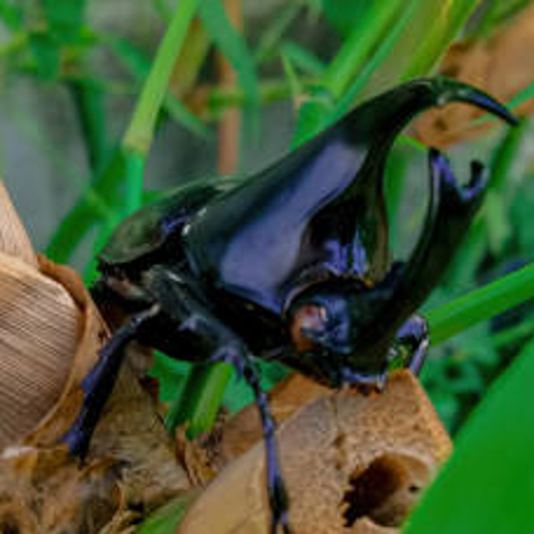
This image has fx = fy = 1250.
Could you estimate how far the black beetle at (286, 265) is from the camera? Roughly is fine. Answer: The photo places the black beetle at (286, 265) at a depth of 6 inches.
Which of the two, the spot at (326, 160) or the spot at (525, 420), is further from the camera? Answer: Of the spot at (326, 160) and the spot at (525, 420), the one farther from the camera is the spot at (326, 160).
How far does the green bamboo stem at (521, 284) lie from the point of view of this shot? Roughly is fine. Answer: From the lens, the green bamboo stem at (521, 284) is about 7 inches away.
Roughly how far is the spot at (326, 160) from the spot at (525, 420) in the actual scene? Roughly is fine. Answer: The distance of the spot at (326, 160) from the spot at (525, 420) is about 2 inches.
